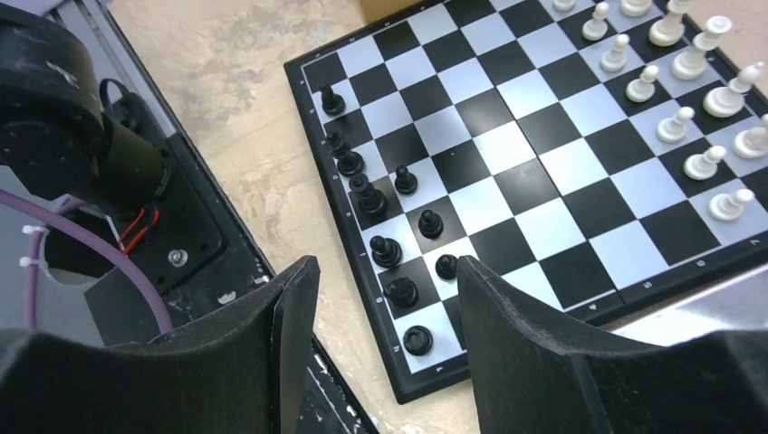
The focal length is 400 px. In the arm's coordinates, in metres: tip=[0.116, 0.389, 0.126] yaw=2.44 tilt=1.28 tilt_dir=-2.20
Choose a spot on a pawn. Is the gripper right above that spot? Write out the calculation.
Pawn: pixel (699, 166)
Going straight down, the gripper lands at: (424, 307)
Error right in the picture ≈ 0.167 m
Error up in the picture ≈ 0.074 m
Picture right, in the arm's axes = (cos(yaw), sin(yaw)) = (cos(2.44), sin(2.44)) = (-0.764, 0.645)
Picture up, in the arm's axes = (-sin(yaw), cos(yaw)) = (-0.645, -0.764)
Move = error right * picture right + error up * picture up = 0.167 * (-0.764, 0.645) + 0.074 * (-0.645, -0.764) = (-0.175, 0.051) m
Goal = tip + move = (0.116, 0.389) + (-0.175, 0.051) = (-0.059, 0.440) m
Length of the move = sqrt((-0.175)^2 + 0.051^2) = 0.182 m
Lined up (within 0.02 m)? 0.182 >= 0.02, so no
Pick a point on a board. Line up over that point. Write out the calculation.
Board: pixel (486, 104)
Going straight down, the gripper lands at: (424, 307)
Error right in the picture ≈ 0.050 m
Error up in the picture ≈ 0.141 m
Picture right, in the arm's axes = (cos(yaw), sin(yaw)) = (cos(2.44), sin(2.44)) = (-0.764, 0.645)
Picture up, in the arm's axes = (-sin(yaw), cos(yaw)) = (-0.645, -0.764)
Move = error right * picture right + error up * picture up = 0.050 * (-0.764, 0.645) + 0.141 * (-0.645, -0.764) = (-0.129, -0.075) m
Goal = tip + move = (0.116, 0.389) + (-0.129, -0.075) = (-0.013, 0.314) m
Length of the move = sqrt((-0.129)^2 + (-0.075)^2) = 0.149 m
Already lined up (within 0.02 m)? 0.149 >= 0.02, so no
